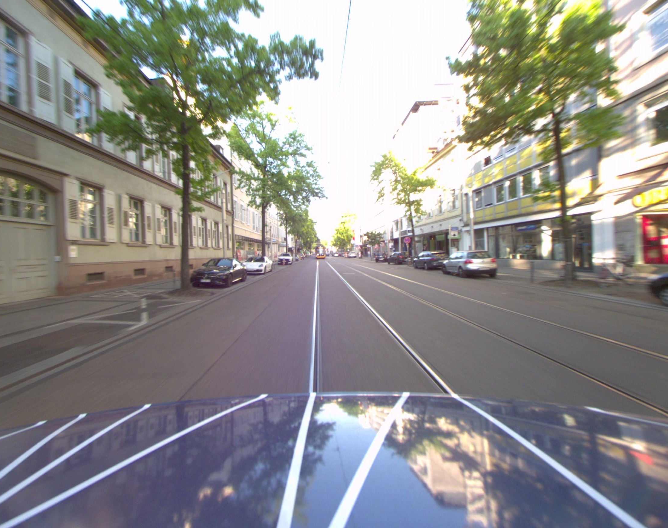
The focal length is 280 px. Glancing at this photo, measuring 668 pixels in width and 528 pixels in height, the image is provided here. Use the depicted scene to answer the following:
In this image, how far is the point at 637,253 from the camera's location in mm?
12866

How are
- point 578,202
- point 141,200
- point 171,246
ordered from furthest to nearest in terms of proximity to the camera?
1. point 171,246
2. point 578,202
3. point 141,200

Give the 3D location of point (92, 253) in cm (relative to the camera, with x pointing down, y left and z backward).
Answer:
(-45, 1017, -1077)

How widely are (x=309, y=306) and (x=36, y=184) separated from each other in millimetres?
10177

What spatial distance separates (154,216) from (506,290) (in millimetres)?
17924

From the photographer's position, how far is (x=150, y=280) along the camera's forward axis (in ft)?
47.9

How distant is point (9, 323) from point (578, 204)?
2301 cm

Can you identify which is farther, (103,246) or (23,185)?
(103,246)

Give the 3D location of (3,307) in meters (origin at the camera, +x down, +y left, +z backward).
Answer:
(1.35, 10.25, -7.80)

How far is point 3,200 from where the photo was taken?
779 cm

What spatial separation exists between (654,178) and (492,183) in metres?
10.1

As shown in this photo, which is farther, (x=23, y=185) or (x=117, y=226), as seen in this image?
(x=117, y=226)

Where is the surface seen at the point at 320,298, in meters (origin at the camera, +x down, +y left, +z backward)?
(1.23, 0.53, -10.14)

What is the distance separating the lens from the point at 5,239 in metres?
7.85

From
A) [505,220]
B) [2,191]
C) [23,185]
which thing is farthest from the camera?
[505,220]

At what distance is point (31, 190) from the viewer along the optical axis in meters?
8.66

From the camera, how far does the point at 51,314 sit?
7386 mm

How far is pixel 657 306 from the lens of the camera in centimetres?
812

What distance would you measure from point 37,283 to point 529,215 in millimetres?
24592

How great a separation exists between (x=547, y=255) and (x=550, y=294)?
9.24 m

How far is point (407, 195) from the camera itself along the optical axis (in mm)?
24923

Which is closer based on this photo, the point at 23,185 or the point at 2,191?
the point at 23,185

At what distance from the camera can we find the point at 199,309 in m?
8.71
